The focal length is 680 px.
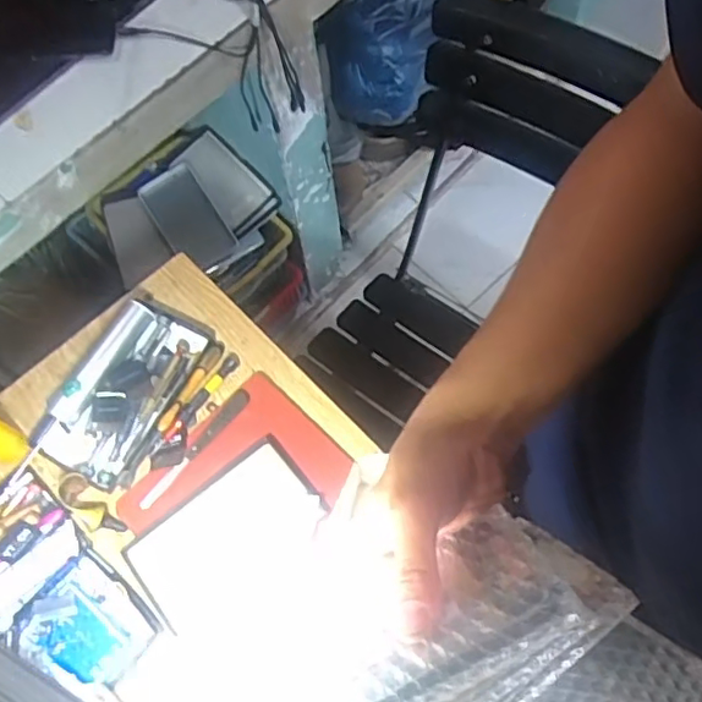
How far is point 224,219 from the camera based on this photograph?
3.689 feet

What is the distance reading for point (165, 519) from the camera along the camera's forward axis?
65.5cm

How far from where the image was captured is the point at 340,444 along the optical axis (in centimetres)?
68.5

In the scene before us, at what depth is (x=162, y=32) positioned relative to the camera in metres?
0.755

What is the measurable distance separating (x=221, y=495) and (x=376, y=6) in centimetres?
91.2

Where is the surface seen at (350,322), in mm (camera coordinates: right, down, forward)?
(-1, -42, 1004)

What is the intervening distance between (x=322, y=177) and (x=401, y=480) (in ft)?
2.745

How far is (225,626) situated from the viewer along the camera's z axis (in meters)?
0.616

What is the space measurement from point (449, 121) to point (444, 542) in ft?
1.912

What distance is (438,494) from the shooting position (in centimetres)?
36.3

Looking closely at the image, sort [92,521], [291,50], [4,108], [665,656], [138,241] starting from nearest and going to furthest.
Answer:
[665,656] < [92,521] < [4,108] < [291,50] < [138,241]

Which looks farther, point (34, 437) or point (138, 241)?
point (138, 241)

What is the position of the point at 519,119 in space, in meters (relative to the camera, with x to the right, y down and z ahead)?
(0.193, -0.266, 0.780)

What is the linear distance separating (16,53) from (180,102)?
17.6 centimetres

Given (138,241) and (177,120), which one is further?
(138,241)

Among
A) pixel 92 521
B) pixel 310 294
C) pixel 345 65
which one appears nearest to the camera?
pixel 92 521

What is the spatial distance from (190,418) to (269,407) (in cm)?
8.2

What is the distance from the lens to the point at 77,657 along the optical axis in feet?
1.954

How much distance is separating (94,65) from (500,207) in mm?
1046

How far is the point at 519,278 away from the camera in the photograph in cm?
41.1

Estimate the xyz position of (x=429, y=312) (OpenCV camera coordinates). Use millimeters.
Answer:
(118, -58, 1022)

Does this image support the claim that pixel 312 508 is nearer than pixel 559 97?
Yes

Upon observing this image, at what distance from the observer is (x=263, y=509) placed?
651mm
